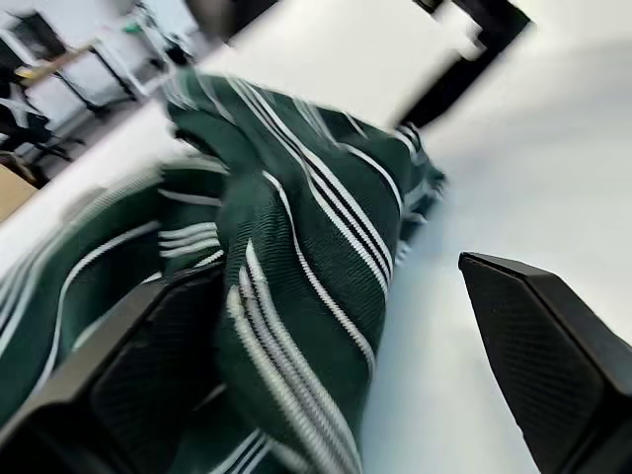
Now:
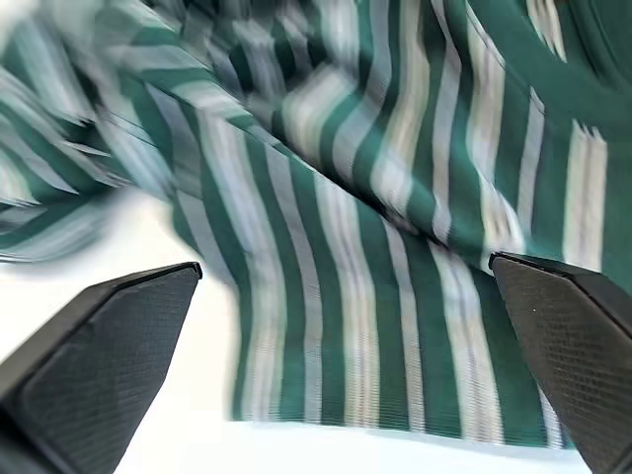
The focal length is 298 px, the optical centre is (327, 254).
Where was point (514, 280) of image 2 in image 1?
on the gripper
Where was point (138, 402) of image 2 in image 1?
on the gripper
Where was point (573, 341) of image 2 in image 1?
on the gripper
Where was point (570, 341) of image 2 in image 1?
on the gripper
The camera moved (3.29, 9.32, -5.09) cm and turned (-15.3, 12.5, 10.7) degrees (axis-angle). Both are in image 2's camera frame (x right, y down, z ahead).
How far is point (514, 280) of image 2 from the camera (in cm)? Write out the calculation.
Match in image 1: it moves with the camera, so can't triangulate
Depth ≈ 8.5 cm
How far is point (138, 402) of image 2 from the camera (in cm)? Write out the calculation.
Match in image 1: it moves with the camera, so can't triangulate
Depth ≈ 6.8 cm
